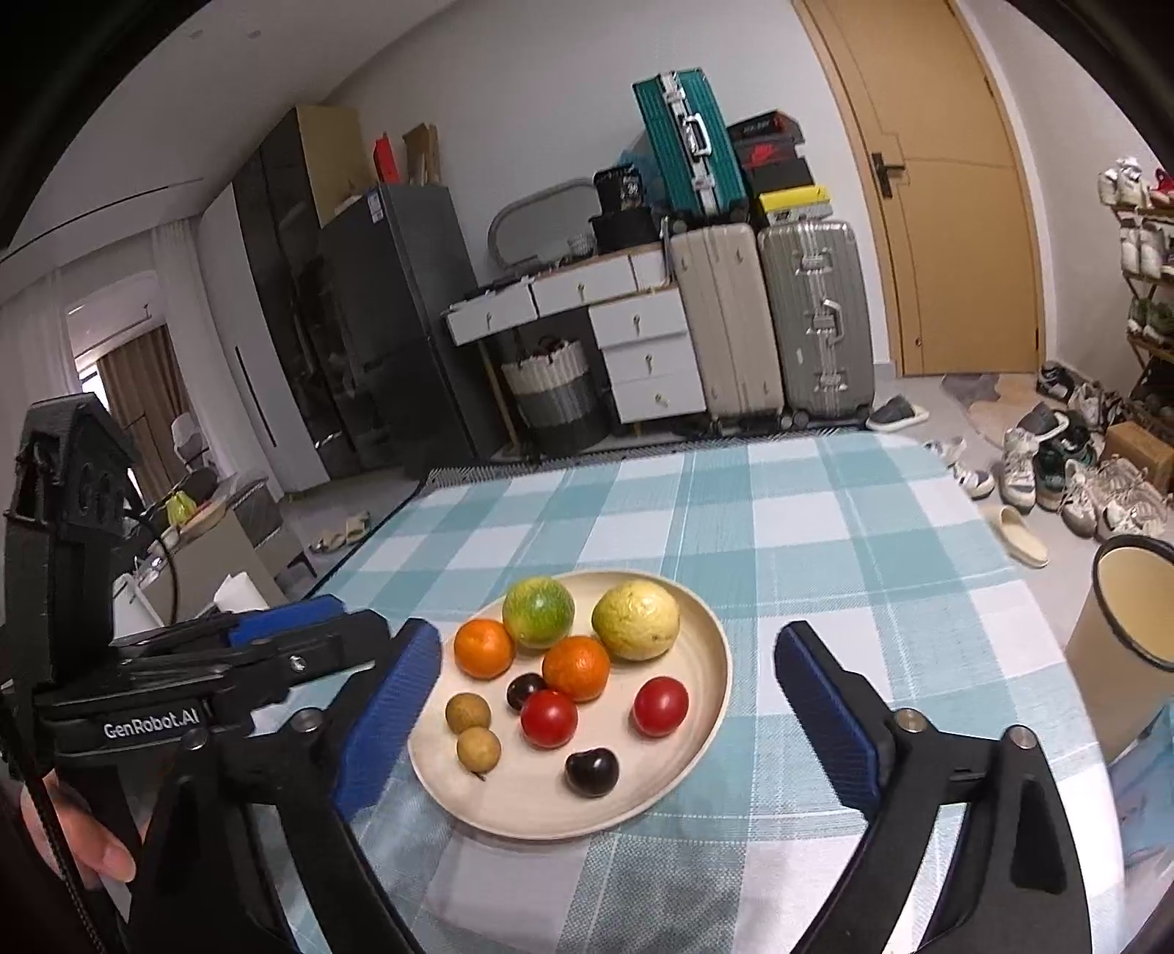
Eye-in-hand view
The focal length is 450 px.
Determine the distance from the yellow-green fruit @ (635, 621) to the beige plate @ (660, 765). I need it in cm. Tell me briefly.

From the yellow-green fruit @ (635, 621) to the beige plate @ (660, 765) it is 8.5 cm.

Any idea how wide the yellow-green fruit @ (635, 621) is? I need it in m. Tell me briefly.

A gripper closing on the yellow-green fruit @ (635, 621) needs an opening of about 0.051 m.

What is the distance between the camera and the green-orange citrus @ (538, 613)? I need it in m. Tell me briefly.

The range from the camera to the green-orange citrus @ (538, 613) is 0.286 m.

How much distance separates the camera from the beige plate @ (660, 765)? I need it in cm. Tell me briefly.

The depth of the beige plate @ (660, 765) is 20.6 cm.

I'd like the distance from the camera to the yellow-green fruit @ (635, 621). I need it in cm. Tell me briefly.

The range from the camera to the yellow-green fruit @ (635, 621) is 25.6 cm.

